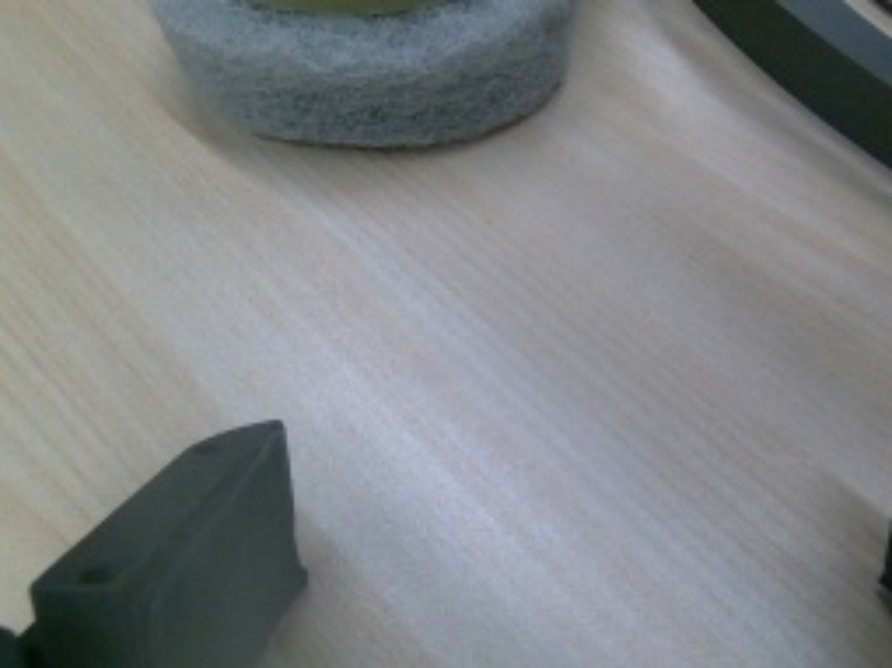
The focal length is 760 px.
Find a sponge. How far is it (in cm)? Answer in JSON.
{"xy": [421, 78], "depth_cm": 12.3}
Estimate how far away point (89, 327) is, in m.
0.12
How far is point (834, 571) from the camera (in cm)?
10.2
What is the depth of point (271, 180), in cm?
13.9
